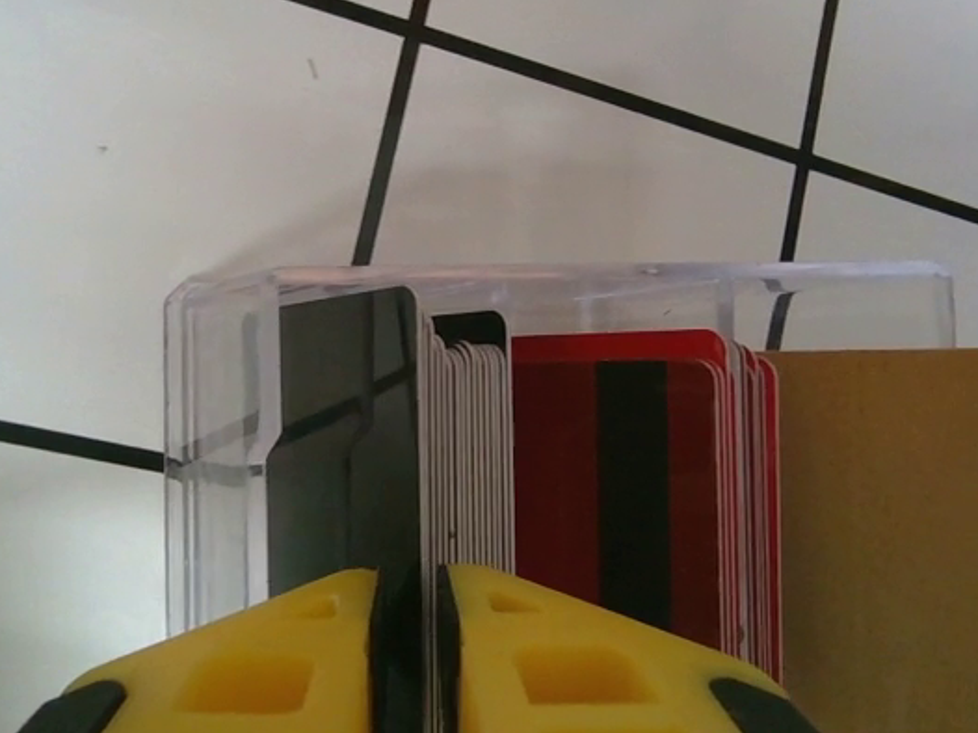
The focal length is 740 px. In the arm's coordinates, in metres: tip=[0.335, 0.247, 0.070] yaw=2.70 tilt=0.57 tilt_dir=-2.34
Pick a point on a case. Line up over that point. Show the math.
Case: at (794, 304)
Spot straight below the gripper: (415, 606)
Error right in the picture ≈ 0.106 m
Error up in the picture ≈ 0.046 m
Picture right, in the arm's axes = (cos(yaw), sin(yaw)) = (cos(2.70), sin(2.70)) = (-0.904, 0.427)
Picture up, in the arm's axes = (-sin(yaw), cos(yaw)) = (-0.427, -0.904)
Move = error right · picture right + error up · picture up = 0.106 · (-0.904, 0.427) + 0.046 · (-0.427, -0.904) = (-0.115, 0.004) m
Target = tip + move = (0.335, 0.247) + (-0.115, 0.004) = (0.220, 0.251) m
Distance to move = √((-0.115)² + 0.004²) = 0.115 m
Lined up already (within 0.02 m)? 0.115 ≥ 0.02, so no
